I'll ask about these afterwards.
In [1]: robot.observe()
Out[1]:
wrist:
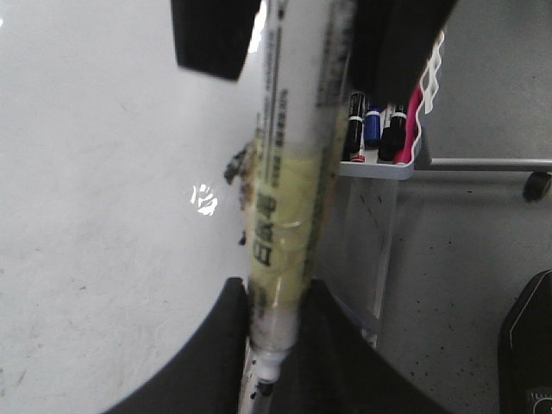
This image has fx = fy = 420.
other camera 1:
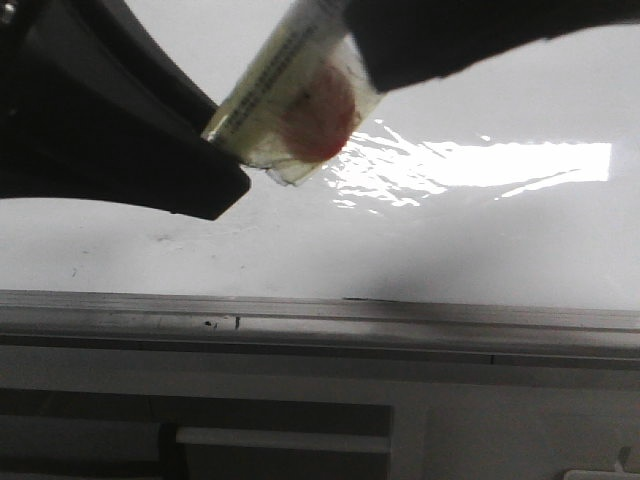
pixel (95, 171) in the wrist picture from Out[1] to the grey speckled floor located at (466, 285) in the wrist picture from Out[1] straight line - 959 millimetres
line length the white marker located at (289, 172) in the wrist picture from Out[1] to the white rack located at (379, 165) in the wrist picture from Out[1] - 344 millimetres
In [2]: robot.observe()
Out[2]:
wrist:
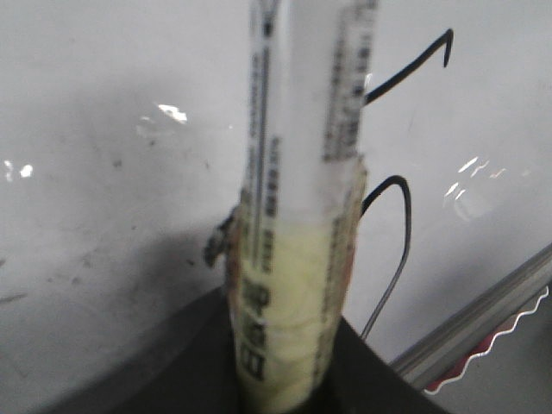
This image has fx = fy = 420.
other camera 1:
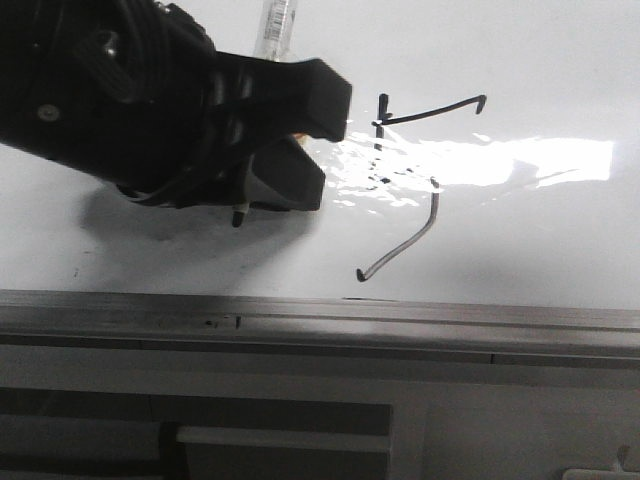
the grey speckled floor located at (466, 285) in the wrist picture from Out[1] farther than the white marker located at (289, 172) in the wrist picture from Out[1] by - 902 millimetres
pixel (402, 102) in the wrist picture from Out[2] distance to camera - 143 millimetres
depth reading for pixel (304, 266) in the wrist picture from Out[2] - 61 millimetres
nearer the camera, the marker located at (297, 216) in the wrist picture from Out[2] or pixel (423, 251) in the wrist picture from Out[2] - the marker located at (297, 216) in the wrist picture from Out[2]
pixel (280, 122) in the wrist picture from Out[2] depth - 54 millimetres
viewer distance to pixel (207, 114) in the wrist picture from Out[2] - 103 millimetres
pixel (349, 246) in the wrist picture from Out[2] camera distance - 65 millimetres
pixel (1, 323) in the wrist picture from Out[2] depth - 88 millimetres
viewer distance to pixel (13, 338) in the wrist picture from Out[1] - 175 millimetres
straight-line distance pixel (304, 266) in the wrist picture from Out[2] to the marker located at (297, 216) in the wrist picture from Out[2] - 8 millimetres
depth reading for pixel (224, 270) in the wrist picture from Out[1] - 215 millimetres
